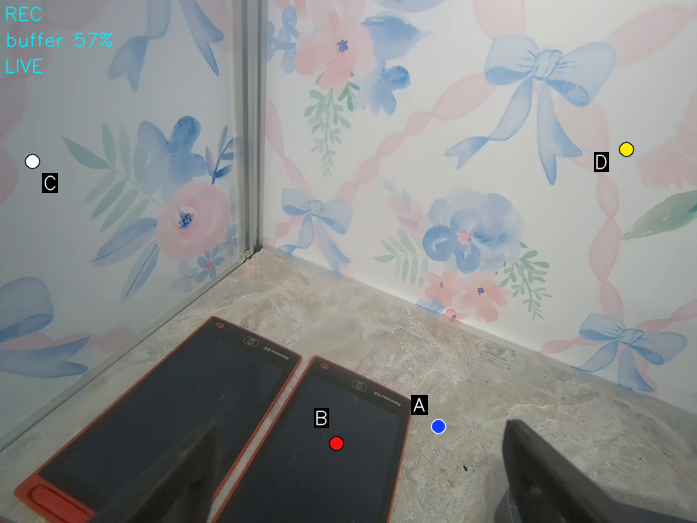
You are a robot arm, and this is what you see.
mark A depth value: 35.3 cm
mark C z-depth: 28.3 cm
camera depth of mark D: 36.0 cm
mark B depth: 31.7 cm
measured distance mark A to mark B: 13.0 cm
